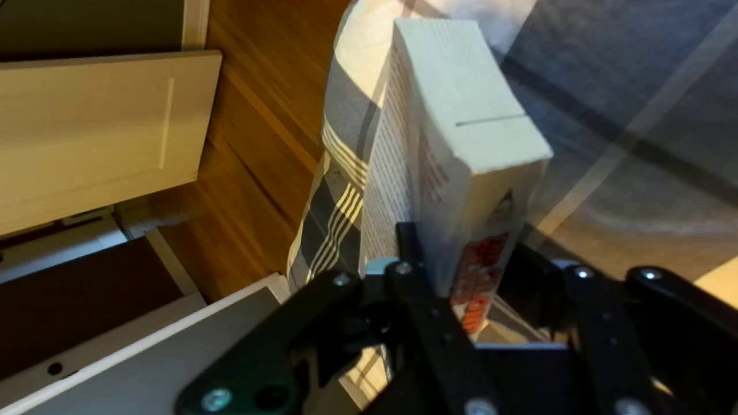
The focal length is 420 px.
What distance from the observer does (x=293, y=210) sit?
194.0 cm

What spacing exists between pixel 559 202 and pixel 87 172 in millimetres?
2265

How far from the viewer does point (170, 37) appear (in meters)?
1.800

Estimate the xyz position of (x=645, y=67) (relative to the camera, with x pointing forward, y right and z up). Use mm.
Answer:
(188, 121, 63)

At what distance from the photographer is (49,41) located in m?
1.508

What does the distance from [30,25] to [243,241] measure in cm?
135.2

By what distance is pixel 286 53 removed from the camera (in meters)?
1.614

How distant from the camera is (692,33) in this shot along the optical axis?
172 mm

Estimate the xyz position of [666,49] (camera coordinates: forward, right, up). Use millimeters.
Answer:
(180, 125, 68)

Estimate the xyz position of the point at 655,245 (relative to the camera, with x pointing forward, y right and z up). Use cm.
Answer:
(22.8, 15.2, -1.9)

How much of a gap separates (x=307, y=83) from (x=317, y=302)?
1.571m

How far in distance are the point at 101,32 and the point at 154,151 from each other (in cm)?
65.7

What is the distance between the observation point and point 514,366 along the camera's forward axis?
0.090 m

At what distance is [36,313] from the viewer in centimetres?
308.3

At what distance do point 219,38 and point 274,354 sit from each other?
2075mm

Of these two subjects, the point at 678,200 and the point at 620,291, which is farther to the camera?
the point at 678,200

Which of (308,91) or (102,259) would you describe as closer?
(308,91)

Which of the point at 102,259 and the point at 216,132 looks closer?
the point at 216,132

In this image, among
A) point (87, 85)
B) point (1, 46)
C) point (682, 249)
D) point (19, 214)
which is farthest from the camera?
point (19, 214)

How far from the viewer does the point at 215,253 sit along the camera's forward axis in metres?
2.813

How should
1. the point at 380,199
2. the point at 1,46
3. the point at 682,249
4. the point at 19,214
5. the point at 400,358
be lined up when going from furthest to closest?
the point at 19,214, the point at 1,46, the point at 682,249, the point at 380,199, the point at 400,358

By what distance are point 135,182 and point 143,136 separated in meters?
0.358

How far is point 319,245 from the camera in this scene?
2.207ft
